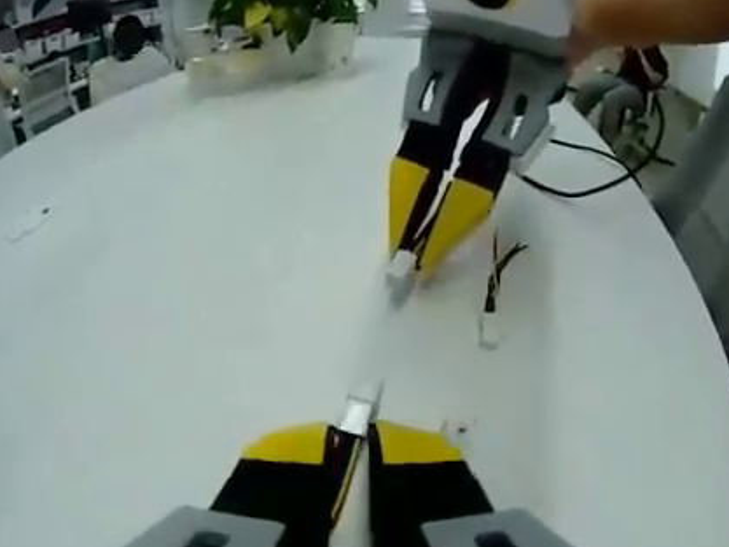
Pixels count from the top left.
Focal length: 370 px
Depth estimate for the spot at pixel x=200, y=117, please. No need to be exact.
49 cm
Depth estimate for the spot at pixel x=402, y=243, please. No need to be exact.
18 cm
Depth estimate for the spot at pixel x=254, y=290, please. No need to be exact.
20 cm
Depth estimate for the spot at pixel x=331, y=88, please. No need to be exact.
59 cm
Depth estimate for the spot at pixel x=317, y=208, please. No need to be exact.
27 cm
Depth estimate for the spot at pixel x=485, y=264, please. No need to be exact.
22 cm
